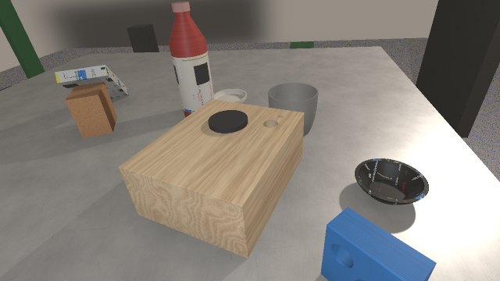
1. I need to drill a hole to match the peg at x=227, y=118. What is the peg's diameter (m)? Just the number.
0.053
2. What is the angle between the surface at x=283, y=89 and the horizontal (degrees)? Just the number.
89
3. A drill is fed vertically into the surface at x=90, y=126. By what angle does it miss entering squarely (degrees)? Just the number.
90
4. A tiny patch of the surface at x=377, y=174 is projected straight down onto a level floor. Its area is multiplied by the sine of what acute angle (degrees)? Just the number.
44
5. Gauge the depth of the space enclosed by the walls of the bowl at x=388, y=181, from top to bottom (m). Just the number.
0.020
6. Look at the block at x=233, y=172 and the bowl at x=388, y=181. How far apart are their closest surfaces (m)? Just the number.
0.080
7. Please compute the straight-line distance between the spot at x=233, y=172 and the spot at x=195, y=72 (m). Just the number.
0.284
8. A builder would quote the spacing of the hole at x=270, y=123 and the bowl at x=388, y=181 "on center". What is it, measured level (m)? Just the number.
0.154
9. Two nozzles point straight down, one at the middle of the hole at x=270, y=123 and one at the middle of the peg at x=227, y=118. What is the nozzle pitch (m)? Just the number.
0.057
